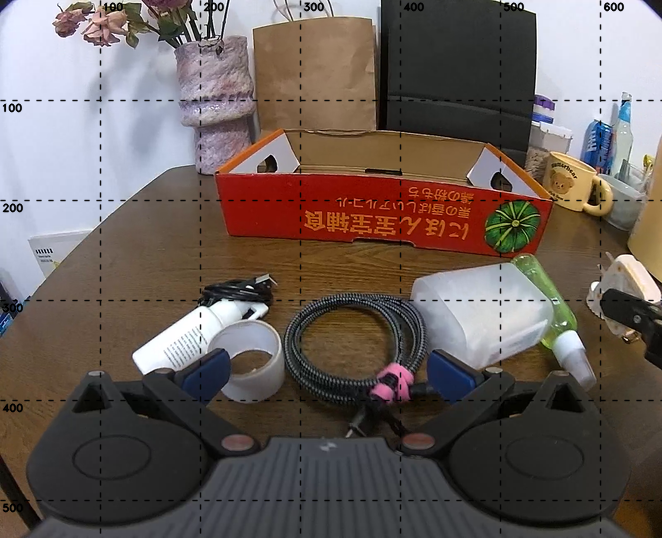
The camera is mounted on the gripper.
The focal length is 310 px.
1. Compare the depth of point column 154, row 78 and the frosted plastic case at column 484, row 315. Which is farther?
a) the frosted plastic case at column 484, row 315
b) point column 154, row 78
b
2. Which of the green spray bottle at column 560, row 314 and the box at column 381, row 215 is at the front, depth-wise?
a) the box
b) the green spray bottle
b
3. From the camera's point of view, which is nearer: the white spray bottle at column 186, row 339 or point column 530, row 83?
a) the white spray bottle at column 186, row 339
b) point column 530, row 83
a
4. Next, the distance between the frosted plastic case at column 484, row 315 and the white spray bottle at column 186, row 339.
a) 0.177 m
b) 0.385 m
a
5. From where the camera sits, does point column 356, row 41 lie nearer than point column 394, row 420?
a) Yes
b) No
b
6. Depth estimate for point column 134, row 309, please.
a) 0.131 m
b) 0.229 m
b
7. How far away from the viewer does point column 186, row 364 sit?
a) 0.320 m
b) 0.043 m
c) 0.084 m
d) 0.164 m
d
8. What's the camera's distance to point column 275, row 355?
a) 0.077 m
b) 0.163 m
b
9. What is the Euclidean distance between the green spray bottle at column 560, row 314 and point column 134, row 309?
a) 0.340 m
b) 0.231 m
a
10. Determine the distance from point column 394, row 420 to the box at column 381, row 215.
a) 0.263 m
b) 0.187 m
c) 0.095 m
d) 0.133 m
b
